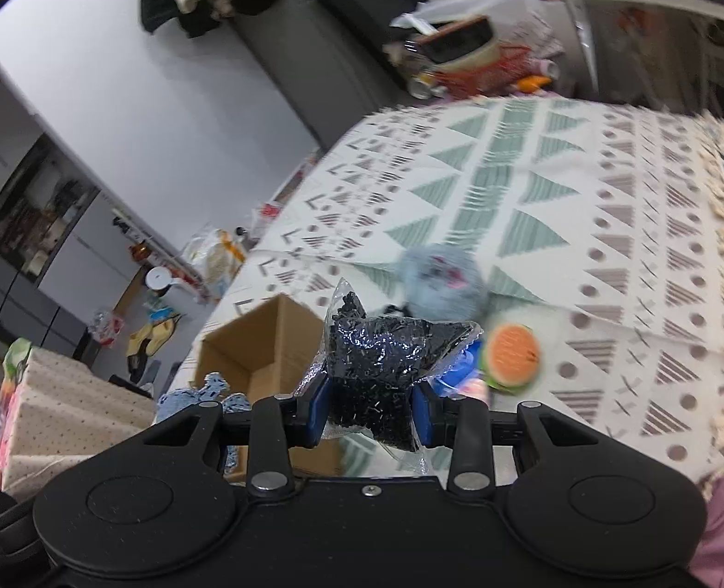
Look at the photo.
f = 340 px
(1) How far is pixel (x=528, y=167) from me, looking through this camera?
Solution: 39.2 cm
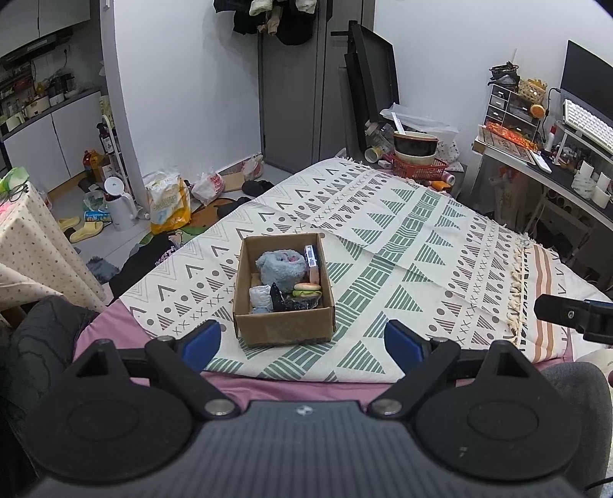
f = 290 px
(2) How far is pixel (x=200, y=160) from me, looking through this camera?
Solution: 153.1 cm
